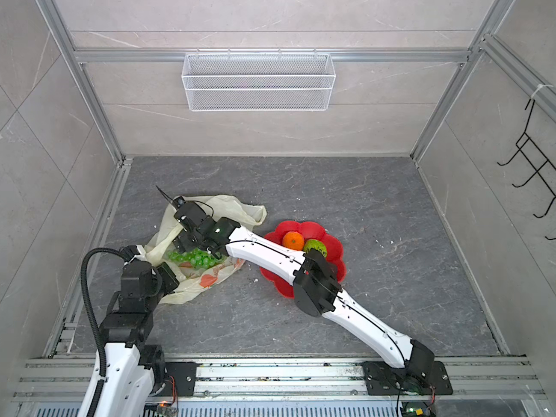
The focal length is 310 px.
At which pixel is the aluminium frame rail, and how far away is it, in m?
(124, 163), 1.243 m
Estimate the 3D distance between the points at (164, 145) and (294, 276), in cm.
81.1
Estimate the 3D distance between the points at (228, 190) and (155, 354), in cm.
58.4
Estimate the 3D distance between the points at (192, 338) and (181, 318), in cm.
6.1
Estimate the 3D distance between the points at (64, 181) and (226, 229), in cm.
54.6
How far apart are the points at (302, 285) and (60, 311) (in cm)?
74.0
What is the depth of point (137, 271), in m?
0.61
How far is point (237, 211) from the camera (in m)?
0.90
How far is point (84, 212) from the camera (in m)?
1.05
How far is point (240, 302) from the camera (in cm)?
87.4
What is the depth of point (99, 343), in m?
0.53
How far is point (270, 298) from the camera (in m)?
0.88
